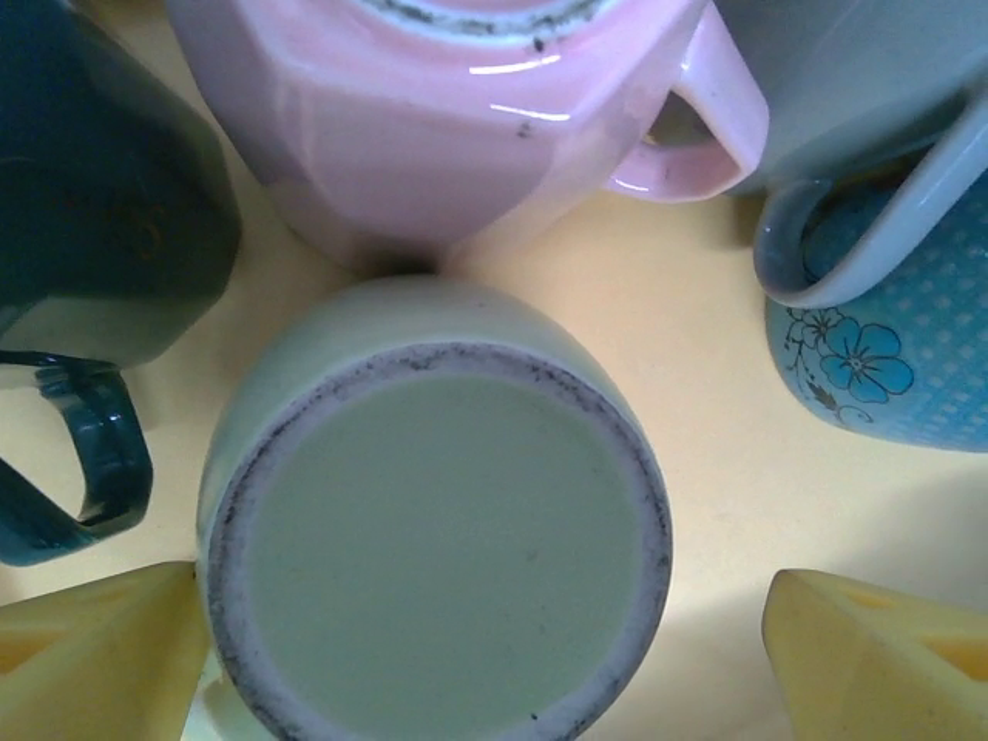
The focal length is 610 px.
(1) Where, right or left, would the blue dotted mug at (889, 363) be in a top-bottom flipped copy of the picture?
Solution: right
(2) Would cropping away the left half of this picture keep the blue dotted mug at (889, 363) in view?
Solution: yes
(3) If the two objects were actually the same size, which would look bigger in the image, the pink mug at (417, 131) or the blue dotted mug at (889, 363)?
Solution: the pink mug
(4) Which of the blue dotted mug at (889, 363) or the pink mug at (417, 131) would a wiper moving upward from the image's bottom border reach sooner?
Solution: the blue dotted mug
